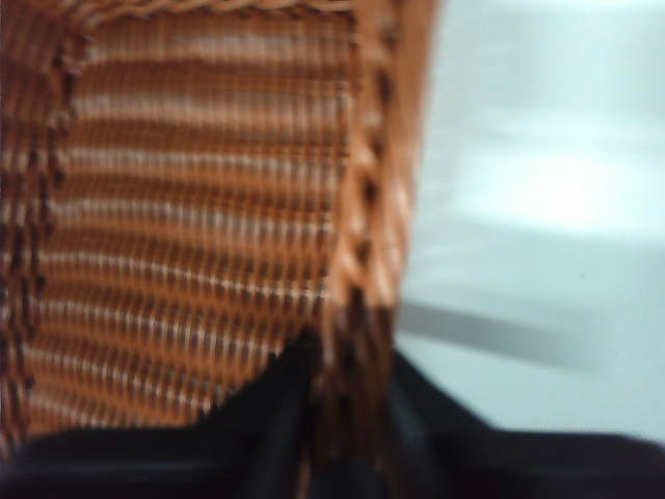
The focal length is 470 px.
* **pixel [145, 185] distance to camera:** 0.186 meters.
* **pixel [158, 154] z distance from camera:** 0.183 meters.
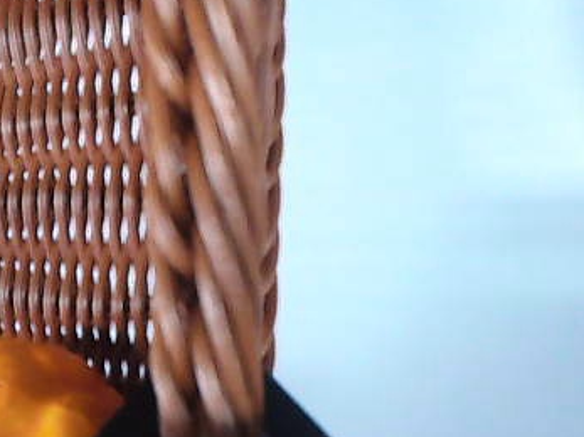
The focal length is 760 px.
* **pixel [179, 148] distance to camera:** 0.095 meters.
* **pixel [26, 318] z distance from camera:** 0.190 meters.
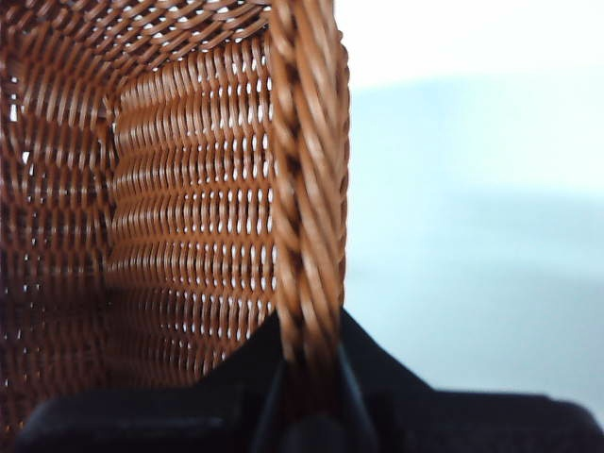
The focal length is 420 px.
* **pixel [182, 352] distance to camera:** 0.208 meters.
* **pixel [192, 363] z distance from camera:** 0.205 meters.
